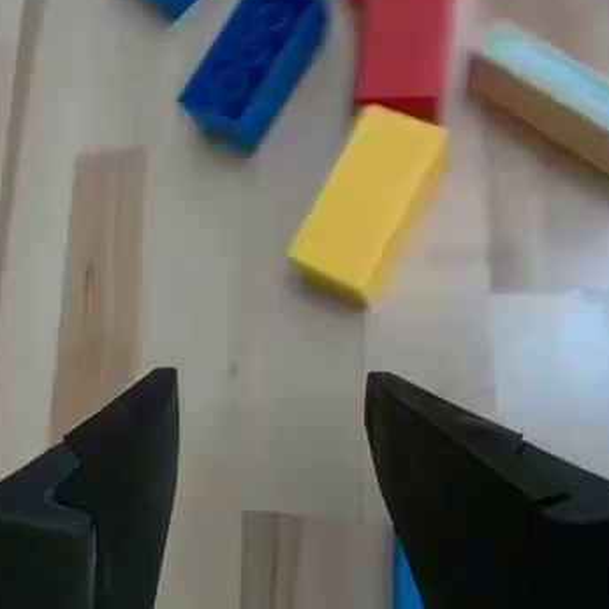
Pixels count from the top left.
In a frame centered on the yellow bar at (370, 199) with image x pointing right, is the x coordinate of the blue block at (256, 62) negative or positive? -> negative
When the wrist drifts left in the image from above the blue block at (256, 62), is it going away from or toward the yellow bar at (370, 199)? -> away from
